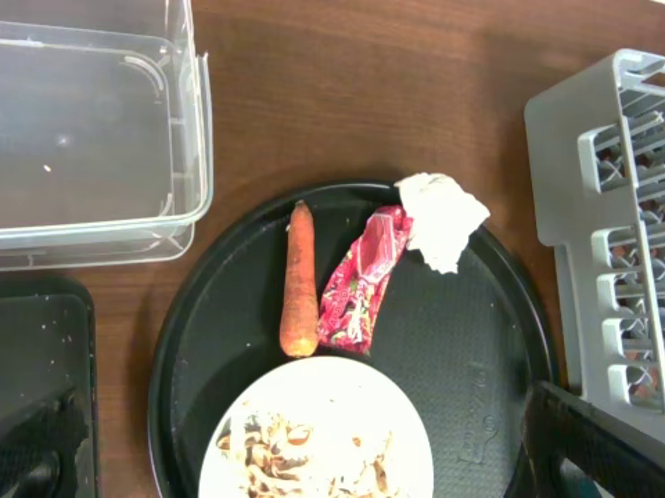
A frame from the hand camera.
> What is the depth value of the point at (x=360, y=176)? Reply in plain English.
Roughly 427 millimeters from the viewpoint.
> What is the depth value of the point at (x=238, y=111)? Reply in plain English.
Roughly 399 millimeters from the viewpoint.
> What is the depth value of the point at (x=261, y=368)? Reply in plain English.
Roughly 359 millimeters from the viewpoint.
> What is the depth value of the point at (x=330, y=204)? Reply in plain English.
Roughly 403 millimeters from the viewpoint.
